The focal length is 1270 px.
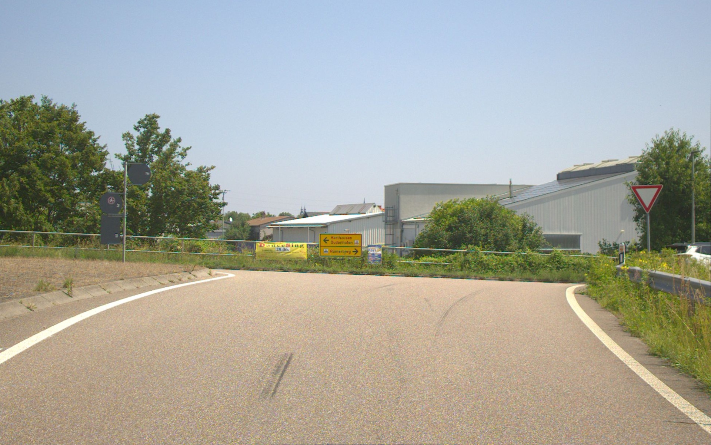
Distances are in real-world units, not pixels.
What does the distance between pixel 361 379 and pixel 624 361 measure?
3694 millimetres

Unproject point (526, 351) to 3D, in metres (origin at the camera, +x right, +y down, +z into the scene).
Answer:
(1.85, 1.41, 13.56)

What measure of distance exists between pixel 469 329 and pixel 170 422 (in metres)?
7.53

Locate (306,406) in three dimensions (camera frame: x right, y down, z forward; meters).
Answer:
(-0.34, 1.37, 9.28)

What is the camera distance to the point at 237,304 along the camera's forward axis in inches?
707

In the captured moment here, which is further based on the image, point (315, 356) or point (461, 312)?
point (461, 312)

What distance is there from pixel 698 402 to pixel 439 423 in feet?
8.98

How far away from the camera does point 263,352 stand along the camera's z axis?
40.5ft

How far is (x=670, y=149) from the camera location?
193ft

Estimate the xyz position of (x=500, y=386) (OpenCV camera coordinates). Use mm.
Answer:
(1249, 1413, 10748)

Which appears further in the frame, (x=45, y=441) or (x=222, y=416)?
(x=222, y=416)

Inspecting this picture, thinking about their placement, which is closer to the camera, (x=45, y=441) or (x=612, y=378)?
(x=45, y=441)

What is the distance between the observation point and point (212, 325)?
1461cm

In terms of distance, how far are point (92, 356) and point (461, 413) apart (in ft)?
13.3

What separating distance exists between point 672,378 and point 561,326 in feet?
16.4

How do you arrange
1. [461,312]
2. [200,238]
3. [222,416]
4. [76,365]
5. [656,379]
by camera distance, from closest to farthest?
[222,416], [76,365], [656,379], [461,312], [200,238]

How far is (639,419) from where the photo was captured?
9222 millimetres

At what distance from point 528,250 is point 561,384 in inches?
1765

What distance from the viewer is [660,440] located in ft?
27.9

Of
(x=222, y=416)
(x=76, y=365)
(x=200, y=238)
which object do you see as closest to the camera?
(x=222, y=416)

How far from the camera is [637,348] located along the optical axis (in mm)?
14462

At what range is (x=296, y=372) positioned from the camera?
10943 millimetres

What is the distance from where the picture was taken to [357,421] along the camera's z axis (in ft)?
29.1
